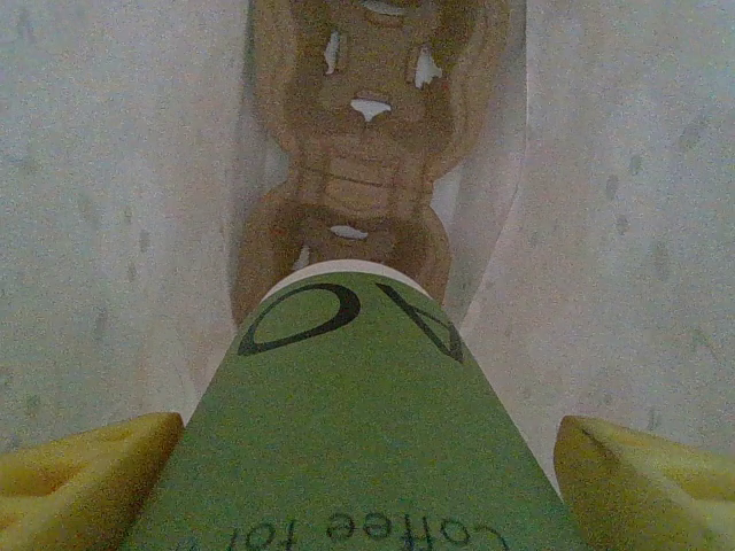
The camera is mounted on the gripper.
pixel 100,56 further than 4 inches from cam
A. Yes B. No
A

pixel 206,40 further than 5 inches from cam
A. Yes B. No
A

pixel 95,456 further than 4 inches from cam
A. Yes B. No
B

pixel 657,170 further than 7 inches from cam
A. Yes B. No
A

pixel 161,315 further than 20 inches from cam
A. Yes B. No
B

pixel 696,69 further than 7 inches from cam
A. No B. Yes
B

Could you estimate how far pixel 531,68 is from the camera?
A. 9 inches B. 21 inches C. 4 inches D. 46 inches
A

